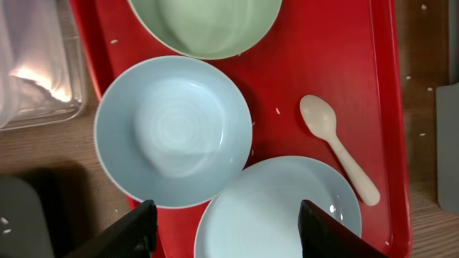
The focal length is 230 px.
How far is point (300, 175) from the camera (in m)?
0.252
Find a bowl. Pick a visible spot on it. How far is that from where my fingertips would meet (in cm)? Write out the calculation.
Where the fingertips would meet: at (227, 212), depth ≈ 9.5 cm
Bowl: at (173, 125), depth ≈ 22.2 cm
Ahead = object depth - fingertip depth = 22.2 - 9.5 = 12.7 cm
Right of the fingertips ≈ -5.3 cm
Down from the fingertips ≈ -3.8 cm
Straight-line distance = sqrt(ahead^2 + right^2 + down^2) = sqrt(12.7^2 + (-5.3)^2 + (-3.8)^2) = 14.3 cm
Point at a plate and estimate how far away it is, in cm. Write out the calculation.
Position in the image: (247, 228)
Edges: (207, 207), (358, 207)
Span in pixels = 358 - 207 = 151 px
True span ≈ 16.4 cm
Distance = focal length * true span / span in pixels = 230 * 16.4 / 151 = 25.0 cm
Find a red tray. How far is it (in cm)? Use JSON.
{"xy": [324, 56], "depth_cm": 24.5}
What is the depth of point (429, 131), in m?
0.288
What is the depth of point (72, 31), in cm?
19.4
